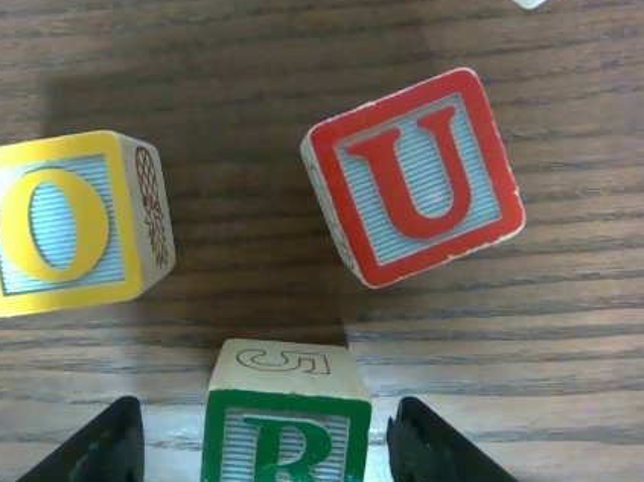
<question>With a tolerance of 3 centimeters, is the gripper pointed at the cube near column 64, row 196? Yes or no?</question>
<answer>no</answer>
